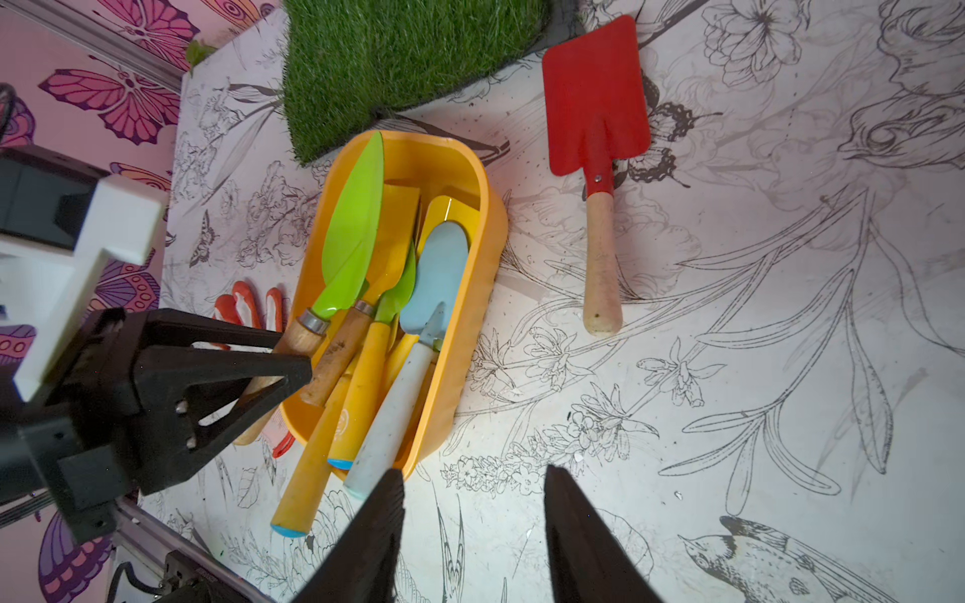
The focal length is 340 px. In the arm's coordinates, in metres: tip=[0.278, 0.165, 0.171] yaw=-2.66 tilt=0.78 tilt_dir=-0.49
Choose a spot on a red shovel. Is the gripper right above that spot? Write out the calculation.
Red shovel: at (598, 126)
Spot straight below the gripper: (589, 408)
Offset right in the picture ≈ 0.018 m
Offset up in the picture ≈ 0.182 m
Picture right, in the arm's axes = (cos(yaw), sin(yaw)) = (cos(-2.66), sin(-2.66)) = (-0.886, -0.463)
Picture up, in the arm's axes = (-sin(yaw), cos(yaw)) = (0.463, -0.886)
Move = offset right × picture right + offset up × picture up = 0.018 × (-0.886, -0.463) + 0.182 × (0.463, -0.886) = (0.068, -0.170) m
New position = tip + move = (0.278, 0.165) + (0.068, -0.170) = (0.346, -0.005) m
Length of the move = √(0.068² + (-0.170)²) = 0.183 m
Lined up (within 0.02 m)? 0.183 ≥ 0.02, so no
